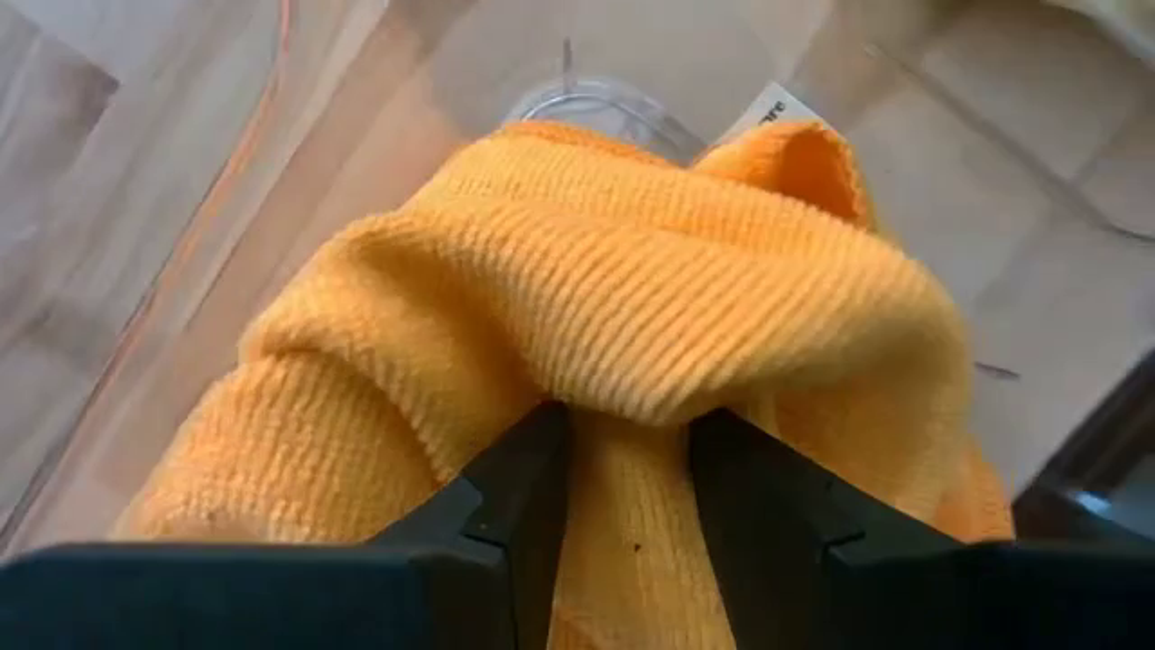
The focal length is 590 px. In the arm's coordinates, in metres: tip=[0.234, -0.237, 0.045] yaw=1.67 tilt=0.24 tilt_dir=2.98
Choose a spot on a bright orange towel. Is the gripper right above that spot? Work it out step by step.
Bright orange towel: at (614, 309)
Spot straight below the gripper: (635, 431)
Gap right in the picture ≈ -0.006 m
Gap up in the picture ≈ 0.026 m
Picture right, in the arm's axes = (cos(yaw), sin(yaw)) = (cos(1.67), sin(1.67)) = (-0.099, 0.995)
Picture up, in the arm's axes = (-sin(yaw), cos(yaw)) = (-0.995, -0.099)
Move = gap right · picture right + gap up · picture up = -0.006 · (-0.099, 0.995) + 0.026 · (-0.995, -0.099) = (-0.025, -0.009) m
New position = tip + move = (0.234, -0.237) + (-0.025, -0.009) = (0.209, -0.246) m
Length of the move = √((-0.025)² + (-0.009)²) = 0.027 m
Lined up (within 0.02 m)? 0.027 ≥ 0.02, so no
